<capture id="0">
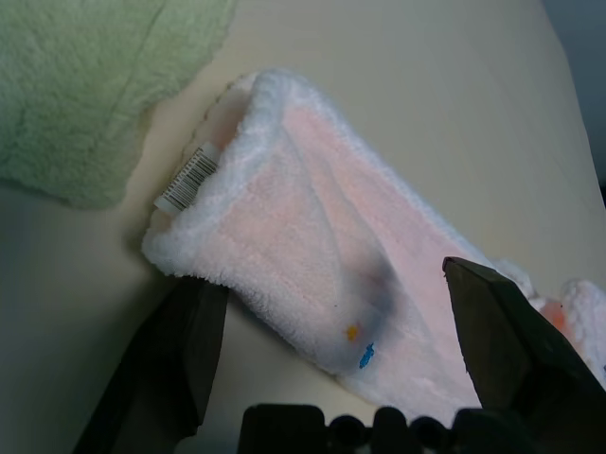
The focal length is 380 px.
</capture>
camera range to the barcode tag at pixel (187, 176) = 12.0 cm
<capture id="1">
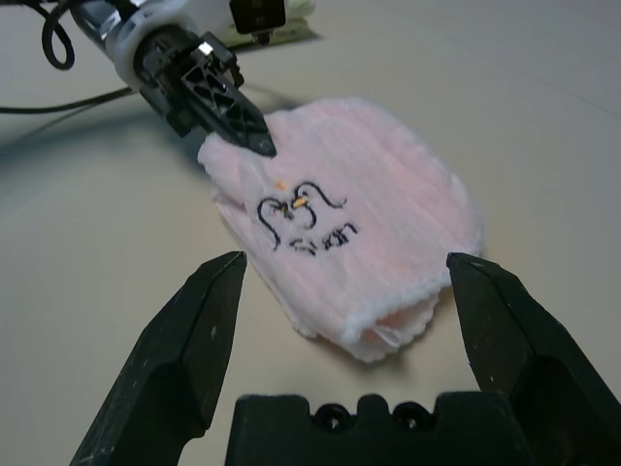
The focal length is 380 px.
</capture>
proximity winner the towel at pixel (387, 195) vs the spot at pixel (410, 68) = the towel at pixel (387, 195)
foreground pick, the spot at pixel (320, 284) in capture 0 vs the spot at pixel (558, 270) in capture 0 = the spot at pixel (320, 284) in capture 0
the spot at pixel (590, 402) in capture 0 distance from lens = 6.6 cm
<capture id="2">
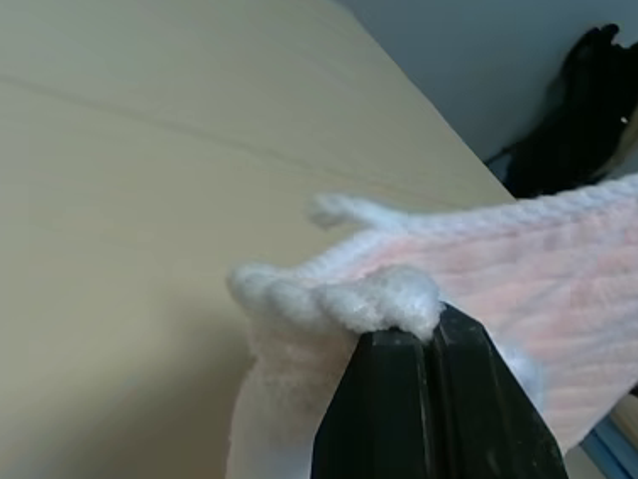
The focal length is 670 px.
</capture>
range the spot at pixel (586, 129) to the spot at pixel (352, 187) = 146.6 cm
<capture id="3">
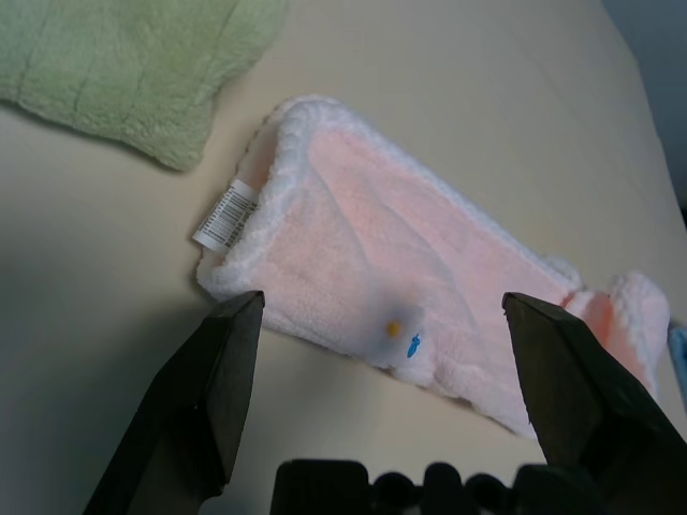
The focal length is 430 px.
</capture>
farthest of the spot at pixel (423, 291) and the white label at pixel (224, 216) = the spot at pixel (423, 291)
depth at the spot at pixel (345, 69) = 23.3 cm
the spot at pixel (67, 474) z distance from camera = 10.9 cm
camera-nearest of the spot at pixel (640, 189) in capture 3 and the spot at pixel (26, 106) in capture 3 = the spot at pixel (26, 106) in capture 3
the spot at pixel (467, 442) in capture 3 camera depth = 21.1 cm
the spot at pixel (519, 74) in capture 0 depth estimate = 49.9 cm
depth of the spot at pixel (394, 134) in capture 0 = 23.4 cm
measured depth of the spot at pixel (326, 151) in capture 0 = 13.5 cm
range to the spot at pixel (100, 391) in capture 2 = 27.7 cm
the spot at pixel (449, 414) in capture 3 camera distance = 20.8 cm
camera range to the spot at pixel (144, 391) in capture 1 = 7.1 cm
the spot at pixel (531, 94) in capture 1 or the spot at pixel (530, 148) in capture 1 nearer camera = the spot at pixel (530, 148) in capture 1
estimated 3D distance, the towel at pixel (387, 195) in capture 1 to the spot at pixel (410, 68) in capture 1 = 28.7 cm
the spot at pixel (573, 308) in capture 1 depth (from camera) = 22.1 cm
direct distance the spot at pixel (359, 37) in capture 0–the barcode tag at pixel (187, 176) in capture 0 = 17.1 cm
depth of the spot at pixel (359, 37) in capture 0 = 23.4 cm
